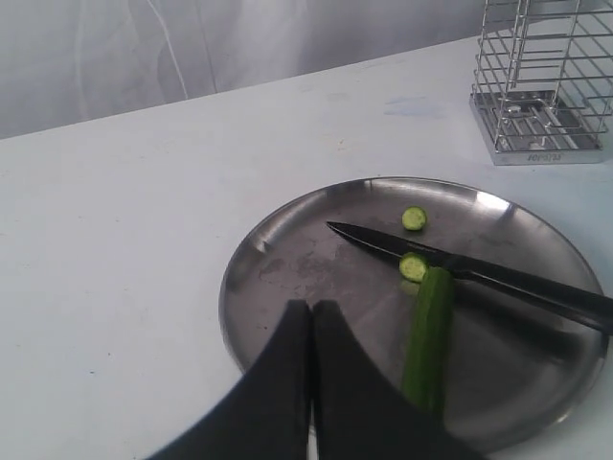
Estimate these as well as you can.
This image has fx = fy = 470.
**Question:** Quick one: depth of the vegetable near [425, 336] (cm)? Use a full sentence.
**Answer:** The depth of the vegetable near [425, 336] is 28.3 centimetres.

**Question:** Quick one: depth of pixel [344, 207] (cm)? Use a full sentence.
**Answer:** The depth of pixel [344, 207] is 41.9 centimetres.

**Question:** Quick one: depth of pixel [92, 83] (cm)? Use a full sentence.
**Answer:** The depth of pixel [92, 83] is 69.3 centimetres.

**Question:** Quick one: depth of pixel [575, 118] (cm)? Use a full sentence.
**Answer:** The depth of pixel [575, 118] is 53.8 centimetres.

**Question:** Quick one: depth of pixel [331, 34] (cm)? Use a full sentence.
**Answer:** The depth of pixel [331, 34] is 79.2 centimetres.

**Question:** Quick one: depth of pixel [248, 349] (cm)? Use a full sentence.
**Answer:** The depth of pixel [248, 349] is 30.2 centimetres.

